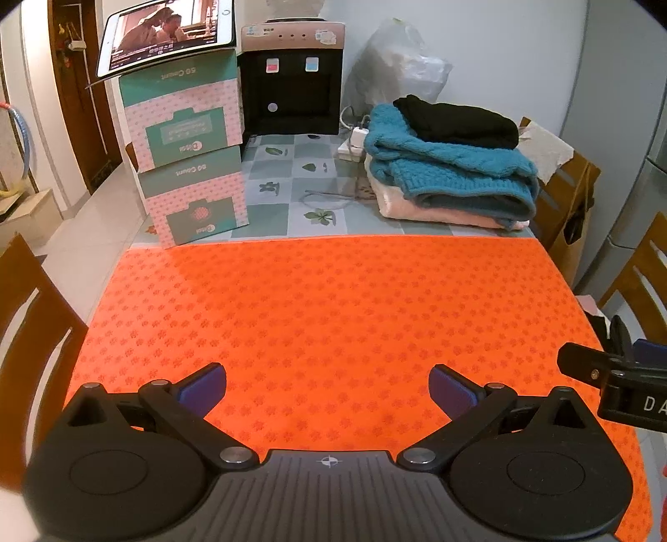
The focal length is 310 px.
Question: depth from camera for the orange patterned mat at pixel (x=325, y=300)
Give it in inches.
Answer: approximately 17 in

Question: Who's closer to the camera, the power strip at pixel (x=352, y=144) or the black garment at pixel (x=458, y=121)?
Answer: the black garment

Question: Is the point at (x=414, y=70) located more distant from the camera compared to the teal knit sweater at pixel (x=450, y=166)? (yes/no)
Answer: yes

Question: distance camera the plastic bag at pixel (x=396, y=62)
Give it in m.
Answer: approximately 0.59 m

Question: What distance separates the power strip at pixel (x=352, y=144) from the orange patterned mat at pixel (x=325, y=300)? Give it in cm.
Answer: approximately 47 cm

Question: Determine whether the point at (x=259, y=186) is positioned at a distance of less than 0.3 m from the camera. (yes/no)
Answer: no

